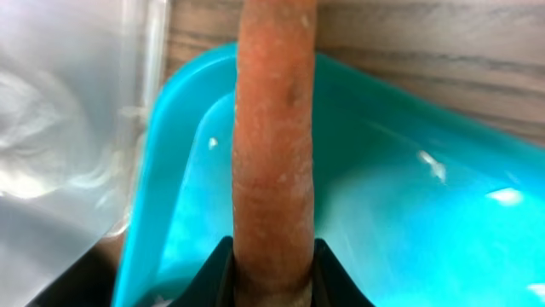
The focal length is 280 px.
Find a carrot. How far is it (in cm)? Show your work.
Location: (273, 187)
Edges: (232, 153), (312, 153)
Apparent span = 312 − 232 = 80 px
True span ≈ 2.2 cm
Depth = focal length × true span / apparent span = 280 × 2.2 / 80 = 7.7 cm
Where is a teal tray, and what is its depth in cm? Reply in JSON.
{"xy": [430, 204], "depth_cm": 10.8}
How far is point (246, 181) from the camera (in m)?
0.07
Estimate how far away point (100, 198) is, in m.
0.15
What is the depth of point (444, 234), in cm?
11.0
